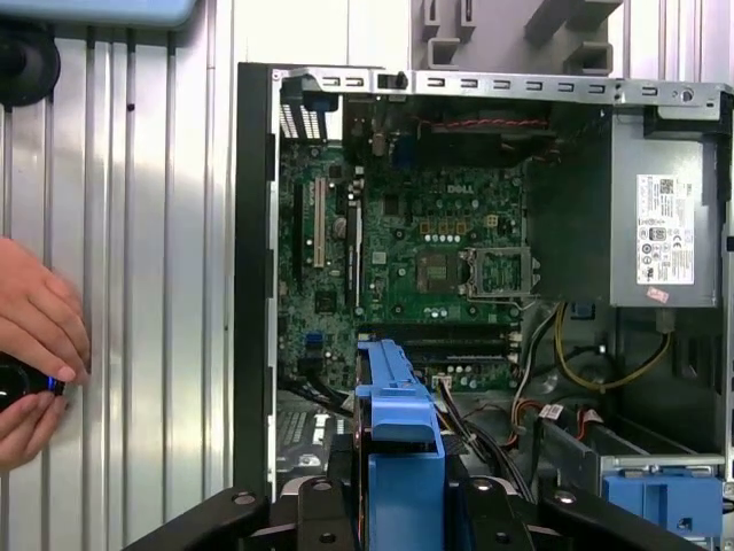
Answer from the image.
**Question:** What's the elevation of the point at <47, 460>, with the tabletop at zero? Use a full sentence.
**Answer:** Measured up from the tabletop, the point at <47, 460> is at 0.0 in.

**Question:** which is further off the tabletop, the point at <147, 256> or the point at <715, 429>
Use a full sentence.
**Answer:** Of the point at <147, 256> and the point at <715, 429>, the point at <715, 429> is higher.

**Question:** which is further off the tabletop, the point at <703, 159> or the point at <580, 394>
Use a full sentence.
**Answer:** The one that's higher is the point at <703, 159>.

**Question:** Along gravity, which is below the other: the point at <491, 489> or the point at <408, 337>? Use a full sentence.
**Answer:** The one that's lower is the point at <408, 337>.

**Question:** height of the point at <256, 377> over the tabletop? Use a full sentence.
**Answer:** Measured up from the tabletop, the point at <256, 377> is at 6.8 in.

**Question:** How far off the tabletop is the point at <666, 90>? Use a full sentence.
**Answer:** Relative to the tabletop, the height of the point at <666, 90> is 6.5 in.

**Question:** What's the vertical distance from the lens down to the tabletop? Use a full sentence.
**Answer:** The lens's height over the tabletop is 18.3 in.

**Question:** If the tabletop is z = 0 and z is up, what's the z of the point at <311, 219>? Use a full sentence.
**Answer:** Measured up from the tabletop, the point at <311, 219> is at 0.7 in.

